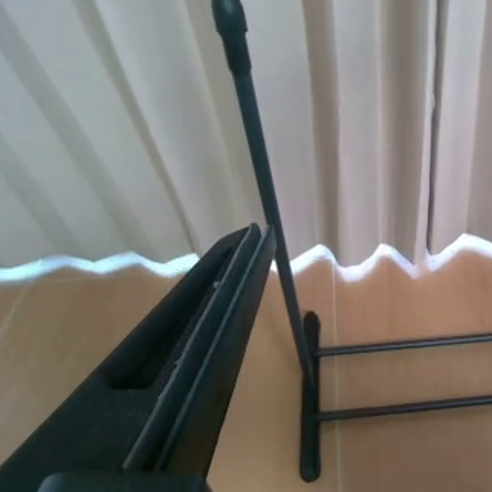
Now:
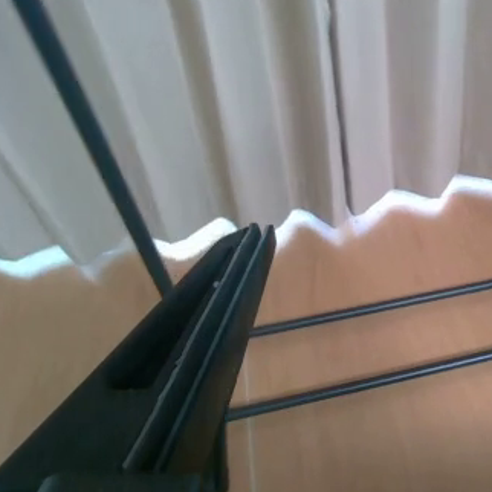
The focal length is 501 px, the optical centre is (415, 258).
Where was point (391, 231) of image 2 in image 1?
[461, 272]
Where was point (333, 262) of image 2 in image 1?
[410, 295]
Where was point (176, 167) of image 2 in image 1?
[294, 207]
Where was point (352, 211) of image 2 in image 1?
[430, 251]
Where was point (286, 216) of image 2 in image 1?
[375, 249]
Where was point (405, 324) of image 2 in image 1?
[467, 359]
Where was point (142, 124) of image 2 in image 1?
[275, 176]
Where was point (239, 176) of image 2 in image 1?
[343, 220]
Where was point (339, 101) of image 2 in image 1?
[433, 169]
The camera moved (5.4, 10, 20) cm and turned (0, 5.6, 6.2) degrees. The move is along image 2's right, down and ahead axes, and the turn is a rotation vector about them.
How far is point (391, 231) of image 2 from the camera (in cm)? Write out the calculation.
Same point in image 1: (461, 272)
Lens distortion: small
With the camera's turn undone = (461, 272) rotated by (0, -5.6, -6.2) degrees = (413, 270)
Parallax in y = 270 − 231 = 39 px
Pixels from centre = 270 − 258 = 12 px
Depth = (focal length × move down − pixels from centre × move ahead) / parallax = (501 × 10 − 12 × 20) / 39 = (5010 − 240) / 39 = 4770 / 39 = 122.3 cm
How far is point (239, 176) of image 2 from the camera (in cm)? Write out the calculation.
Same point in image 1: (343, 220)
Lens distortion: small
With the camera's turn undone = (343, 220) rotated by (0, -5.6, -6.2) degrees = (288, 230)
Parallax in y = 230 − 176 = 54 px
Pixels from centre = 230 − 258 = -28 px
Depth = (focal length × move down − pixels from centre × move ahead) / parallax = (501 × 10 − (-28) × 20) / 54 = (5010 − (-560)) / 54 = 5570 / 54 = 103.1 cm
